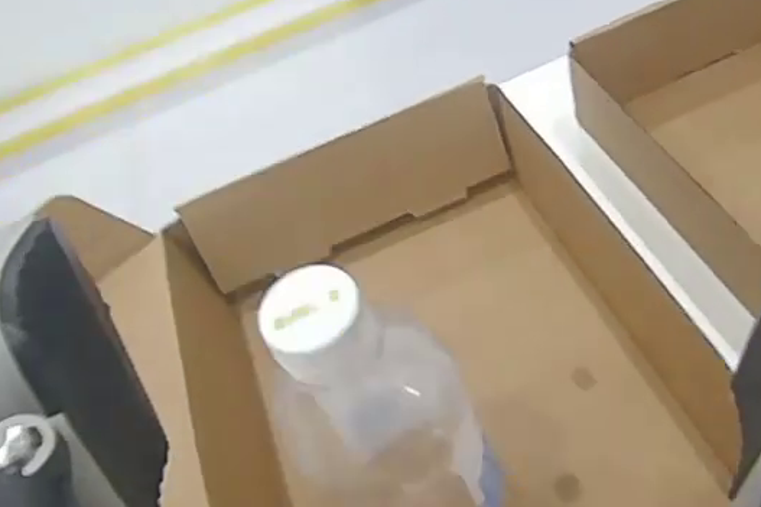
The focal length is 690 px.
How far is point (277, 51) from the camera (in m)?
2.21
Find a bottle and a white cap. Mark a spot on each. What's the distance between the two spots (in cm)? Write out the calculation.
Bottle: pixel (374, 412), depth ≈ 21.1 cm
White cap: pixel (311, 311), depth ≈ 19.2 cm
Gap across the image ≈ 3.7 cm
Depth gap = 21.1 - 19.2 = 1.9 cm
Straight-line distance = √(gap across the image² + depth gap²) = √(3.7² + 1.9²) = 4.2 cm
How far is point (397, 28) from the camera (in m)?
2.14
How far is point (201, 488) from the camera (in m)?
0.29
